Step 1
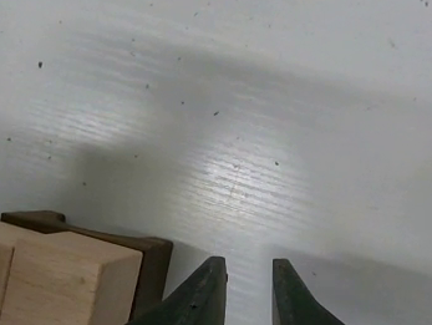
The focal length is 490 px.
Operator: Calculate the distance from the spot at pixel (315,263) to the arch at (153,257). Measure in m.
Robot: 0.062
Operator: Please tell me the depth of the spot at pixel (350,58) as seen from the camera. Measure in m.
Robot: 0.188
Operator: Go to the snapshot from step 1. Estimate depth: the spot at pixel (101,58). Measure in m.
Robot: 0.216
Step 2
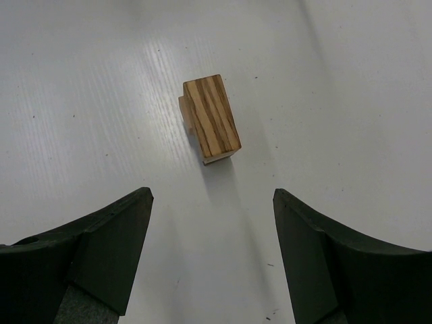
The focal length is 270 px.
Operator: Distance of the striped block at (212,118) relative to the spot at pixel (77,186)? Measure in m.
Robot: 0.164
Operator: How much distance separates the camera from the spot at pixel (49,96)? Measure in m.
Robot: 0.269
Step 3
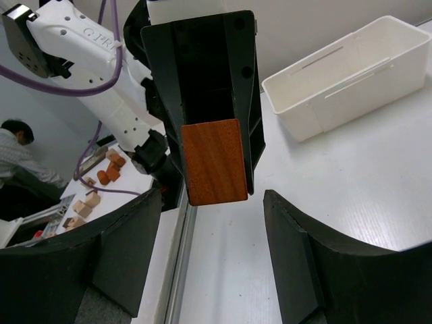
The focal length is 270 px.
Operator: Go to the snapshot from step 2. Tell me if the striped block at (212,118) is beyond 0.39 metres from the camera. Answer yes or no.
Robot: No
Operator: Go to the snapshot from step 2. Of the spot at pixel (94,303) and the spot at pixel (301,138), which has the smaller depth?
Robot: spot at pixel (94,303)
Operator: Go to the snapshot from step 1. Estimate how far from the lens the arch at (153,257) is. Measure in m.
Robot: 0.184
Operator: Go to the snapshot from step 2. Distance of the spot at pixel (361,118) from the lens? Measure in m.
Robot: 0.308
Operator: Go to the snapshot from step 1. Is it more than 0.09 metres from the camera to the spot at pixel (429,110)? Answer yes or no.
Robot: Yes
